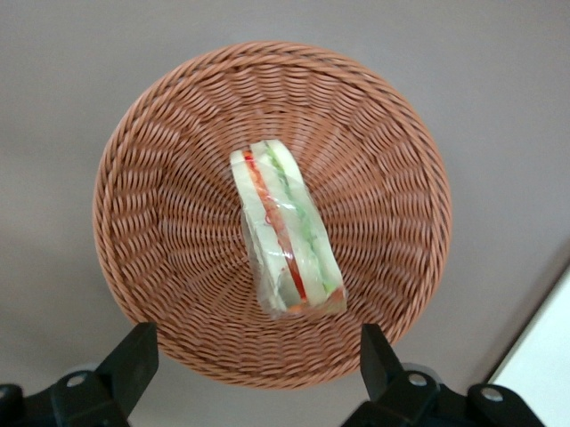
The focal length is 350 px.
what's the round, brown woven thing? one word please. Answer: basket
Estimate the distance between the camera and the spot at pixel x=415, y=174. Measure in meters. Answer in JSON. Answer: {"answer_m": 0.28}
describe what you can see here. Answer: a round, woven brown basket sits on a plain grey surface, with a sandwich in clear wrapping lying inside it. two black gripper fingers reach in from the bottom edge, and part of something pale shows in the lower right corner.
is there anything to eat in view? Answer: yes, there's a wrapped sandwich in view.
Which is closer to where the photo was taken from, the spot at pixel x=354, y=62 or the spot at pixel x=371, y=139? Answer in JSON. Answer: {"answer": "spot at pixel x=354, y=62"}
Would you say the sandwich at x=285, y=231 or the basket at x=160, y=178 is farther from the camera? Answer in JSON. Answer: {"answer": "basket"}
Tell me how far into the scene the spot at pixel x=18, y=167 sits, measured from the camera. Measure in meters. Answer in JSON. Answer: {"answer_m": 0.33}
